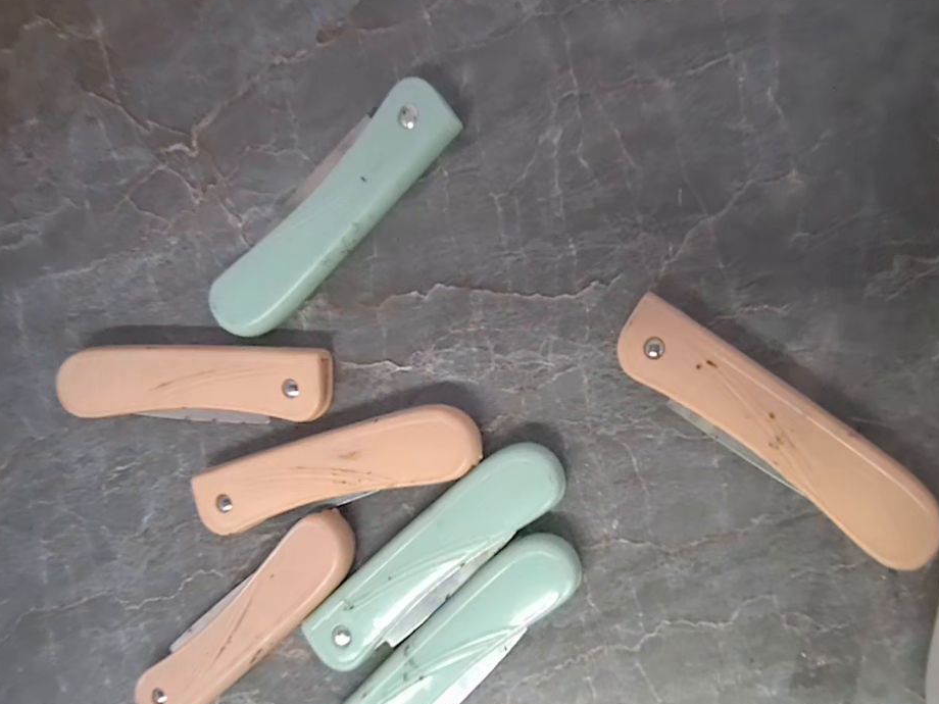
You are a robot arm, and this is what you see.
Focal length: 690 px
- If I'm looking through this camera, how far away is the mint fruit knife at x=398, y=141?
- 0.208 m
